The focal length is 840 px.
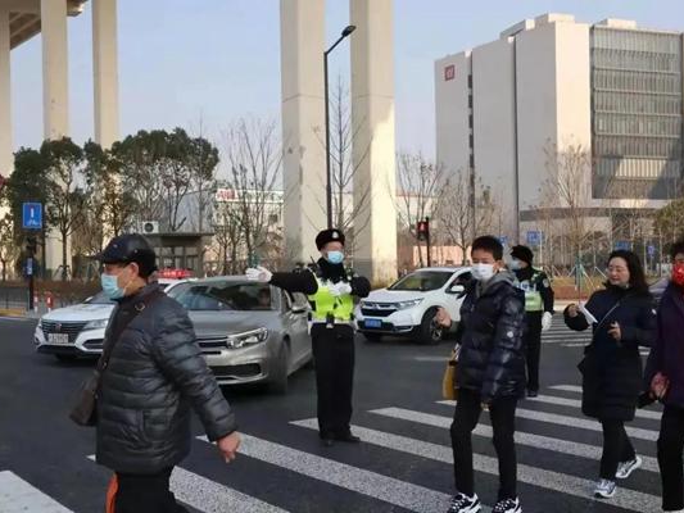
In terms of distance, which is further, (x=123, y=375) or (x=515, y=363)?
(x=515, y=363)

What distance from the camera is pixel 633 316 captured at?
5765mm

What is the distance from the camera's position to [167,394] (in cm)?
359

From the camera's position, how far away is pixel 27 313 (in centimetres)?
3070

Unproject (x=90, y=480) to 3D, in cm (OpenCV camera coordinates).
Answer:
(-193, 172, 648)

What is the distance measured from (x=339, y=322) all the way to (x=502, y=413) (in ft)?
8.64

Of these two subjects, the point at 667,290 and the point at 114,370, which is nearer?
the point at 114,370

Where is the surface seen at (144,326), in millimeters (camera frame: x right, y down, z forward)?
(-829, 293, 3545)

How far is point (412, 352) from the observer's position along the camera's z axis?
15.6m

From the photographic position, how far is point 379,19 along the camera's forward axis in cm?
3497

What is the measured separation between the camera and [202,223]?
37.3m

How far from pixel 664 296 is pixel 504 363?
1.03 m

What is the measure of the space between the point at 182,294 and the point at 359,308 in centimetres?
657

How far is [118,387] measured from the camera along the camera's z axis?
358 cm

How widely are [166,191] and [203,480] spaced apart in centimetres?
3337

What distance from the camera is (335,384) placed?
7586mm

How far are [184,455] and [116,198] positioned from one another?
36.2m

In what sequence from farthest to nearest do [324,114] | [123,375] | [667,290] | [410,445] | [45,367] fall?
1. [324,114]
2. [45,367]
3. [410,445]
4. [667,290]
5. [123,375]

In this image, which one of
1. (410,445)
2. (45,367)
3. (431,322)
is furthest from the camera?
(431,322)

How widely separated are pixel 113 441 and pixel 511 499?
8.81 ft

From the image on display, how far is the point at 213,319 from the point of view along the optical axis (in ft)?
33.6

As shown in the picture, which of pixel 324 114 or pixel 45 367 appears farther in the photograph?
pixel 324 114

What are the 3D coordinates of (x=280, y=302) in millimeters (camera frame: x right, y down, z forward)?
(-803, 594, 11010)
